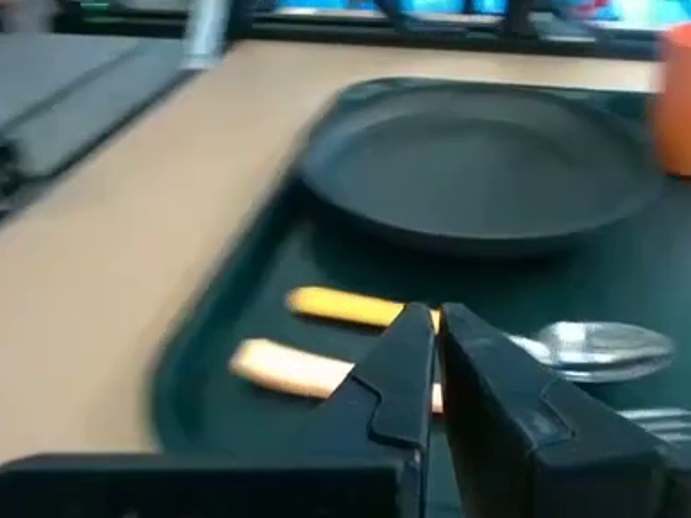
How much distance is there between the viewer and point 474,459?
0.272 ft

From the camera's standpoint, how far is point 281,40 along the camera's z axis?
2.514ft

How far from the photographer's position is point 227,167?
484 mm

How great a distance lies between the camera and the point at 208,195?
1.466 ft

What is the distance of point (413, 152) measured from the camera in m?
0.469

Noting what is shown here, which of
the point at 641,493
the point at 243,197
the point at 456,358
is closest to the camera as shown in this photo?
the point at 641,493

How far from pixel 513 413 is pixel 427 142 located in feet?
1.423

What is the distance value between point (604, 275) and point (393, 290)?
0.129m

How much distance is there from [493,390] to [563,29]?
0.723 metres

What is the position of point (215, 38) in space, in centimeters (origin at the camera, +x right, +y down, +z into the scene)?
(-15.7, -26.8, 71.5)

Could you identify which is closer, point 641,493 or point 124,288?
point 641,493

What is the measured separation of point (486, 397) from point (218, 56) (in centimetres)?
71.2

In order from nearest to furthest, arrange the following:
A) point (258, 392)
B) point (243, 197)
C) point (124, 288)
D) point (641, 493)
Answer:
point (641, 493)
point (258, 392)
point (124, 288)
point (243, 197)

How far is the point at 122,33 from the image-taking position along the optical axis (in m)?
0.820

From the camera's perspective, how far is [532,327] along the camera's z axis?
313 millimetres

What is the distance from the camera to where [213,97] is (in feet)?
1.993

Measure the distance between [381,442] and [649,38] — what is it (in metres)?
0.790

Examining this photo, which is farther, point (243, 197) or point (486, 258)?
point (243, 197)

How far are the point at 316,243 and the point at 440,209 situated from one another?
8.9 centimetres

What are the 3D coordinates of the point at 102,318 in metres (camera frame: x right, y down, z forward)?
(-0.136, 0.033, 0.342)

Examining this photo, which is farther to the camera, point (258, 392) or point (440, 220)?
point (440, 220)

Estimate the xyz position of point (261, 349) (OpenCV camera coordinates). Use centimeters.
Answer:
(-4.1, 4.4, 29.4)

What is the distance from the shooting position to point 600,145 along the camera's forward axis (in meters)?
0.434
